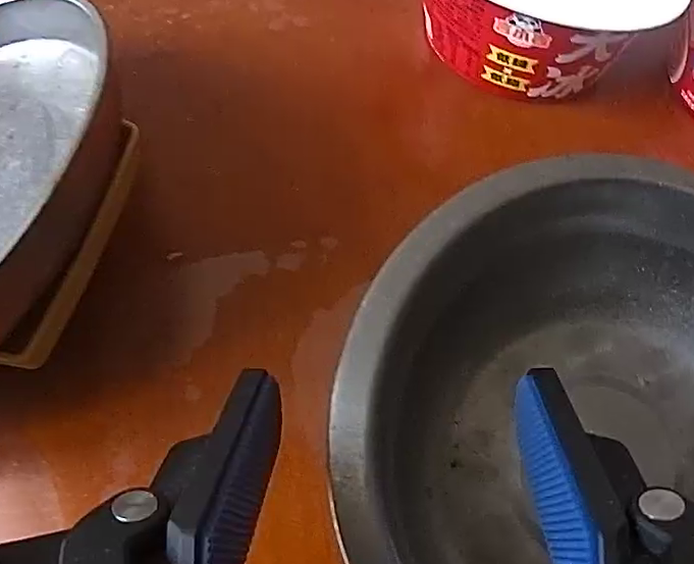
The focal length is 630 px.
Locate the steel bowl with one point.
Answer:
(614,428)

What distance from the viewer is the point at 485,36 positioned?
0.614 ft

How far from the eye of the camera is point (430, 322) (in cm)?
14.0

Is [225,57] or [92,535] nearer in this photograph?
[92,535]

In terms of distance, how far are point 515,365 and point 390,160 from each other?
0.08 metres

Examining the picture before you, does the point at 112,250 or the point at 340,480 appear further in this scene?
the point at 112,250

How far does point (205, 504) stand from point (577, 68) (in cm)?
17.9

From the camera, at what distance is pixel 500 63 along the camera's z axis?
197 mm

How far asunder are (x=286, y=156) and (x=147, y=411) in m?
0.09

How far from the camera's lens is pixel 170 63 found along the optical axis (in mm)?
216

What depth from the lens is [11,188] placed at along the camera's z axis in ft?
0.51

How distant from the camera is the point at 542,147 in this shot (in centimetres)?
20.6

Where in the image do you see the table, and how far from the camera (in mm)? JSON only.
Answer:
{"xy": [258, 0], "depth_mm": 233}

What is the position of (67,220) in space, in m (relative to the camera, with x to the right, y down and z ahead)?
(-0.064, -0.013, 0.132)

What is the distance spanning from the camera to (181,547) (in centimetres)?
7.5

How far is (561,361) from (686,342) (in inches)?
1.52

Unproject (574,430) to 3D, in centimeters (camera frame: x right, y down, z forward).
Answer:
(3.8, 2.6, 9.8)

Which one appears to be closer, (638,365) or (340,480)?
(340,480)

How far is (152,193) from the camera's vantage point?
19.0cm
